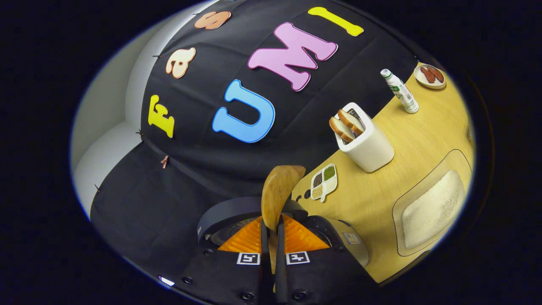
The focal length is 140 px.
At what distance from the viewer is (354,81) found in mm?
435

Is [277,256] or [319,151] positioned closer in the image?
[277,256]

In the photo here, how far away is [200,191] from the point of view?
0.840m

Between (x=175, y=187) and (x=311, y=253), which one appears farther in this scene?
(x=175, y=187)

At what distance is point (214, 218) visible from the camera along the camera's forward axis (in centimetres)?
18.3

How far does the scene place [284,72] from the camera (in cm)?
48.3

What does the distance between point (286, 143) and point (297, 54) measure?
0.510m

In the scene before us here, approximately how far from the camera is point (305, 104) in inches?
22.27

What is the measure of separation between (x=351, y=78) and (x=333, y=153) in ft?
1.510

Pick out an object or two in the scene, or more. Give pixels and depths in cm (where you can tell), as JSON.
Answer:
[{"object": "cooker", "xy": [352, 243], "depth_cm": 18.3}, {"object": "bottle", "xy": [400, 90]}, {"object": "wooden table", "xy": [424, 135]}, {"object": "spoon", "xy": [277, 190], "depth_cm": 11.0}, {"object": "white holder", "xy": [366, 146], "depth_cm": 28.5}]

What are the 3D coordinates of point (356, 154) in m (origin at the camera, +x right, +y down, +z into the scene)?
(0.232, -0.003, 0.316)

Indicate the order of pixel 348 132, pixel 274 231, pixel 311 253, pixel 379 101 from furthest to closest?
1. pixel 379 101
2. pixel 348 132
3. pixel 274 231
4. pixel 311 253

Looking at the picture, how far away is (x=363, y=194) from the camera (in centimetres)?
35.0

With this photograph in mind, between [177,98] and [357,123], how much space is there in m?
0.891

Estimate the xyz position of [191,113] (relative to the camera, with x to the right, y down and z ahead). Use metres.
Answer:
(-0.442, -0.263, 0.633)

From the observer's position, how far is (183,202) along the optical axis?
2.932 ft

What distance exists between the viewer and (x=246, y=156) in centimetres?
73.8

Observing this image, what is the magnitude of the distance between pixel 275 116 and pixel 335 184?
433 millimetres
